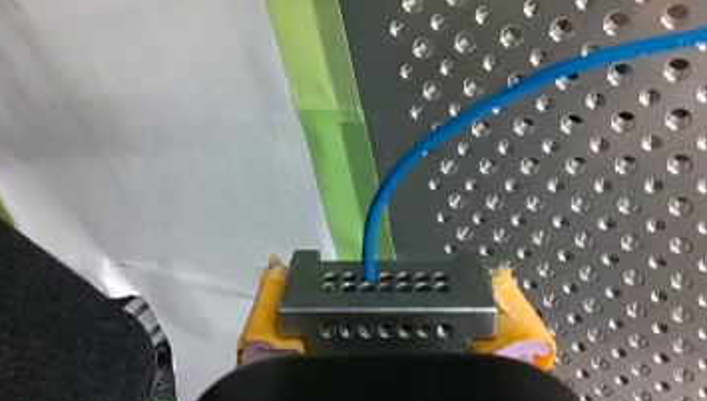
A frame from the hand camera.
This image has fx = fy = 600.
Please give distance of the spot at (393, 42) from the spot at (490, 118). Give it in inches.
2.2 inches
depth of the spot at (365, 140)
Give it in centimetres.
30.8 centimetres
